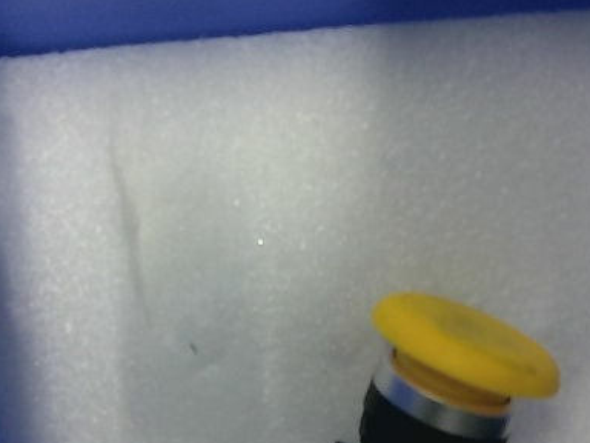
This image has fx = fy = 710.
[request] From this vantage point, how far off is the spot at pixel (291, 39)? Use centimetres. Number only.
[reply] 15.8
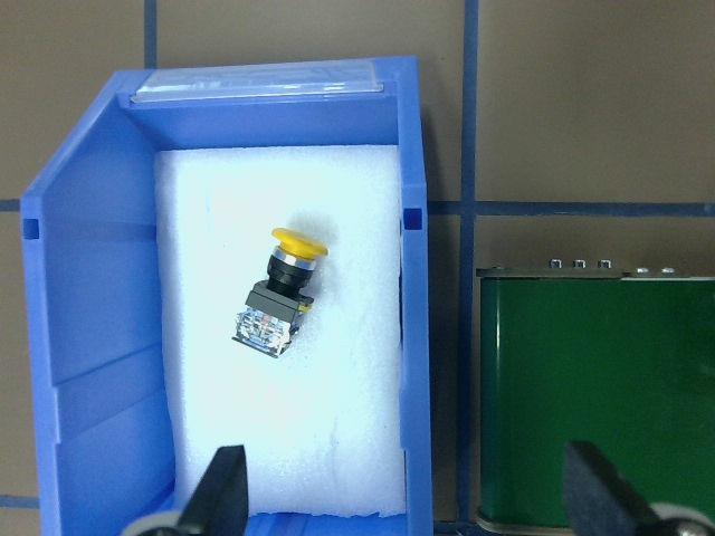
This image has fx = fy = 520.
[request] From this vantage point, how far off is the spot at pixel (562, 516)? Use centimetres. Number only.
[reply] 30.5
